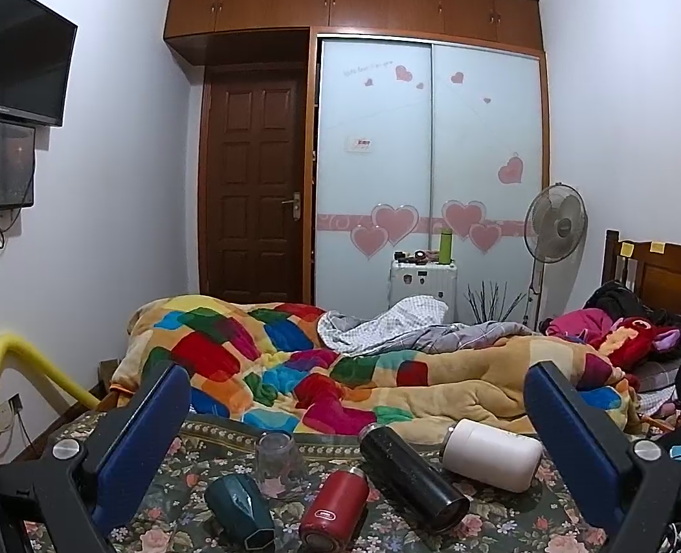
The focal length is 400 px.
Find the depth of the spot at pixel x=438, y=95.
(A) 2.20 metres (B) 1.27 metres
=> A
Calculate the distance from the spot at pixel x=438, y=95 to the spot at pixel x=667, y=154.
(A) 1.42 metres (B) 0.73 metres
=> A
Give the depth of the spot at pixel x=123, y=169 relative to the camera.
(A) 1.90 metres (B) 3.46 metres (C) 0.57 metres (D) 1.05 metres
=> A
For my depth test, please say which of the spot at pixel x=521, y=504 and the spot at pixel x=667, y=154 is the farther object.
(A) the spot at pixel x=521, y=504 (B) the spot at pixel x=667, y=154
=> B
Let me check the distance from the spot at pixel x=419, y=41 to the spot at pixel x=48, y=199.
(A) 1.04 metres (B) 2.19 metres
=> B
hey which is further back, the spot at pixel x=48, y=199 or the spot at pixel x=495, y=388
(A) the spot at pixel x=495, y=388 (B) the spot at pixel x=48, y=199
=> B
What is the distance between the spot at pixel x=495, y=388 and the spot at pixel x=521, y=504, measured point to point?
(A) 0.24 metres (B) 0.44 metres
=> B
